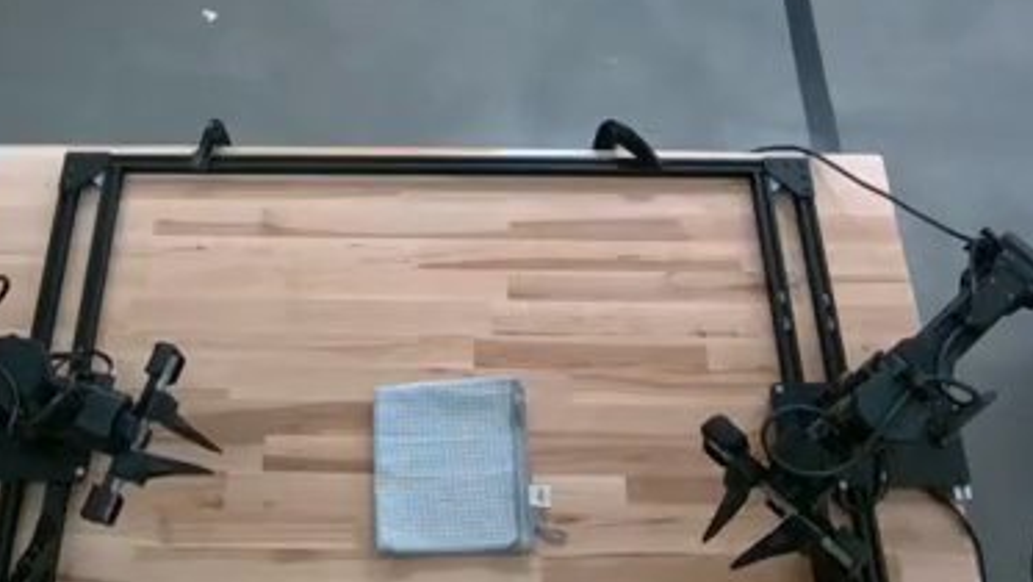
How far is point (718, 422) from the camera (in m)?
0.87
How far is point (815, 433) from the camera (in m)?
0.84
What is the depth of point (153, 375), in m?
0.86
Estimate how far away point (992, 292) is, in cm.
89.7
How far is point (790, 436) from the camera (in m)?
0.80
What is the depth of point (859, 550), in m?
0.78
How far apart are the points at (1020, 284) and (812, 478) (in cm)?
34.1
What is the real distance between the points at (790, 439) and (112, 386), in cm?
61.8
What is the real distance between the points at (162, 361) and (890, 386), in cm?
67.7
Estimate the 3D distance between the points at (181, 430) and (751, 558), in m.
0.56
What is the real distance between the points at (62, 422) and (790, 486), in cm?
70.3
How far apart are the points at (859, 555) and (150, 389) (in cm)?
67.5
